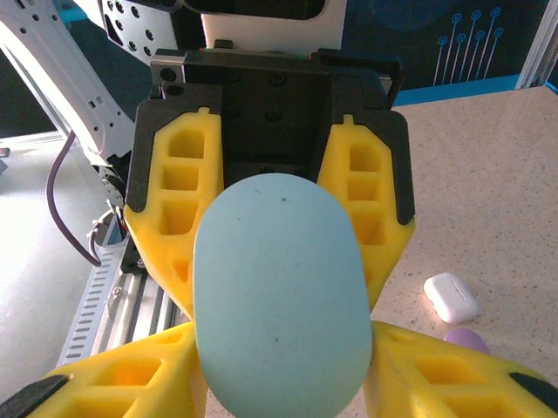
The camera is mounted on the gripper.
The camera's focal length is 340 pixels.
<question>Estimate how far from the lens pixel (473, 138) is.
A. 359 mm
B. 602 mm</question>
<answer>B</answer>
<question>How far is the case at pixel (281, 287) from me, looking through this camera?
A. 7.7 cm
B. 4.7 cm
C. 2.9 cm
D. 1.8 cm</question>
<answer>A</answer>
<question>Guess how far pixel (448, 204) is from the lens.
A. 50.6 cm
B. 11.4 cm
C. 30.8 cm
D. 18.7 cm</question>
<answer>A</answer>
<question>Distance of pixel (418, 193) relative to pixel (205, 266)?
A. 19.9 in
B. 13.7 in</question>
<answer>A</answer>
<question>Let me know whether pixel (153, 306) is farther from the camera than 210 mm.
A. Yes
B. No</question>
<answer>A</answer>
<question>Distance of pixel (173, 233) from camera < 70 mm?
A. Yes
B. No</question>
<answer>B</answer>
